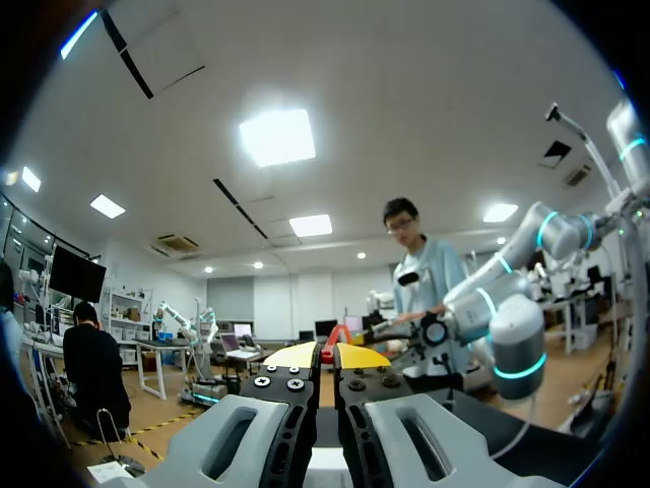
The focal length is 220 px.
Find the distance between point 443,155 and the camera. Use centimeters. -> It's roughly 200.9 centimeters from the lens.
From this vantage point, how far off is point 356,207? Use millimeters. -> I'd estimate 3026 millimeters.
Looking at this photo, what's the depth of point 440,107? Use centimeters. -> Around 140.5 centimeters.
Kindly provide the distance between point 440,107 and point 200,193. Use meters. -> That's roughly 2.781 meters.
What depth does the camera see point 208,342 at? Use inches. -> 97.9 inches or so.
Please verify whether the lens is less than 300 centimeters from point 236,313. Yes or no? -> No
